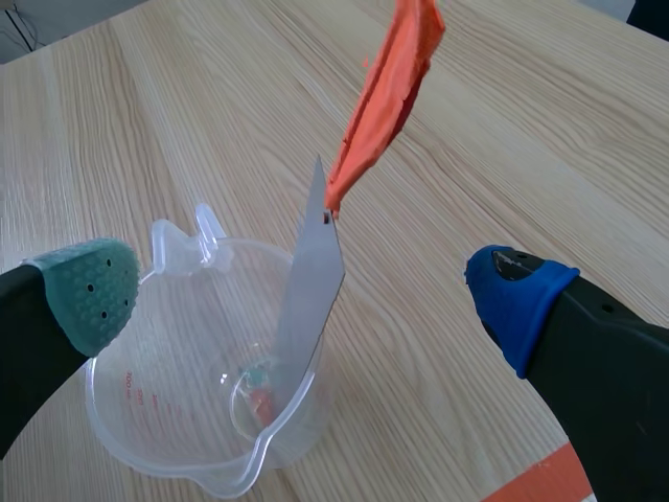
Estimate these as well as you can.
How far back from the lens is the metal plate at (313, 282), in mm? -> 128 millimeters.
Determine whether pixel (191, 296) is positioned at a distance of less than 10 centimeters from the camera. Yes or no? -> No.
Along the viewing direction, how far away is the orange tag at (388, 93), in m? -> 0.08 meters.
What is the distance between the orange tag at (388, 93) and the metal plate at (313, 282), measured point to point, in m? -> 0.07 meters.
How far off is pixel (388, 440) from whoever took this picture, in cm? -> 21 centimeters.
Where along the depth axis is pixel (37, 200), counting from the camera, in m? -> 0.37 meters.
